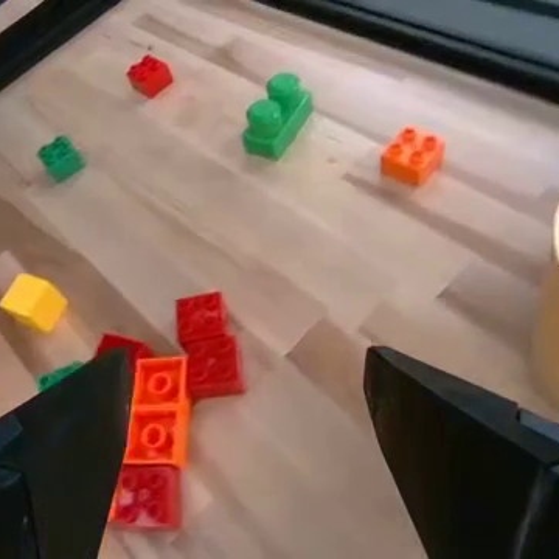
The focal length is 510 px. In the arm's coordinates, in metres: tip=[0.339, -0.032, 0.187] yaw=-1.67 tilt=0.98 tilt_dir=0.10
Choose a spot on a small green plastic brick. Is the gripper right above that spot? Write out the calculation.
Small green plastic brick: at (278, 115)
Spot straight below the gripper: (333, 511)
Gap right in the picture ≈ 0.000 m
Gap up in the picture ≈ 0.276 m
Picture right, in the arm's axes = (cos(yaw), sin(yaw)) = (cos(-1.67), sin(-1.67)) = (-0.099, -0.995)
Picture up, in the arm's axes = (-sin(yaw), cos(yaw)) = (0.995, -0.099)
Move = gap right * picture right + gap up * picture up = 0.000 * (-0.099, -0.995) + 0.276 * (0.995, -0.099) = (0.275, -0.027) m
Target = tip + move = (0.339, -0.032) + (0.275, -0.027) = (0.614, -0.059) m
Distance to move = sqrt(0.275^2 + (-0.027)^2) = 0.276 m
Lined up (within 0.02 m)? 0.276 >= 0.02, so no
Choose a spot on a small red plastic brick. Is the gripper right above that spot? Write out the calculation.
Small red plastic brick: at (151, 76)
Spot straight below the gripper: (333, 511)
Gap right in the picture ≈ -0.117 m
Gap up in the picture ≈ 0.387 m
Picture right, in the arm's axes = (cos(yaw), sin(yaw)) = (cos(-1.67), sin(-1.67)) = (-0.099, -0.995)
Picture up, in the arm's axes = (-sin(yaw), cos(yaw)) = (0.995, -0.099)
Move = gap right * picture right + gap up * picture up = -0.117 * (-0.099, -0.995) + 0.387 * (0.995, -0.099) = (0.397, 0.078) m
Target = tip + move = (0.339, -0.032) + (0.397, 0.078) = (0.736, 0.046) m
Distance to move = sqrt(0.397^2 + 0.078^2) = 0.405 m
Lined up (within 0.02 m)? 0.405 >= 0.02, so no
